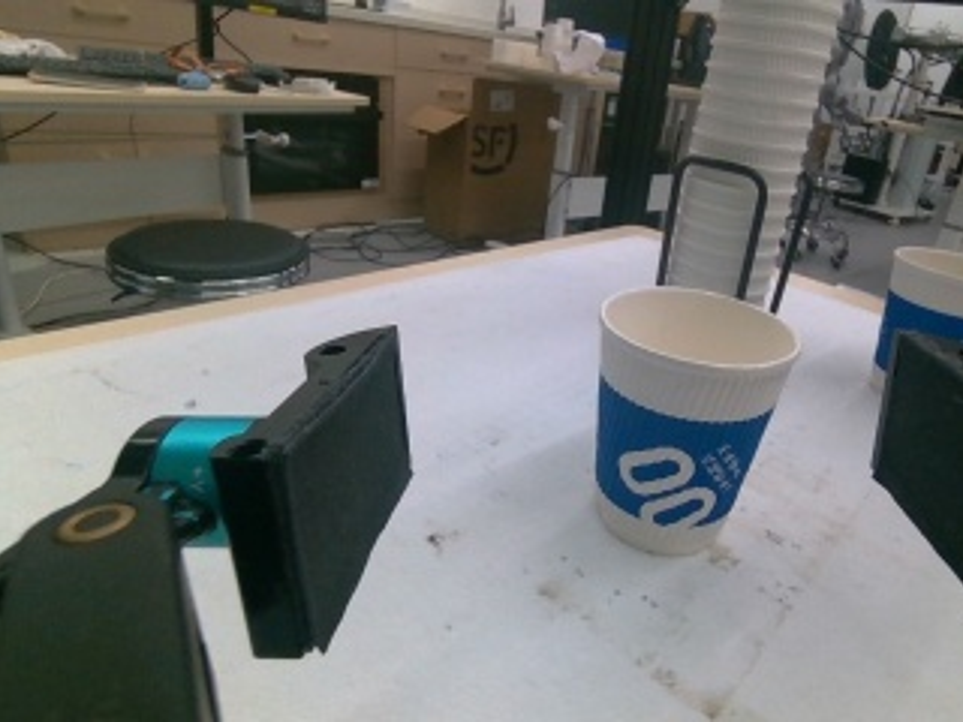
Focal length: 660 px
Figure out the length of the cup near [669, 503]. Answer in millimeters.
approx. 109 mm
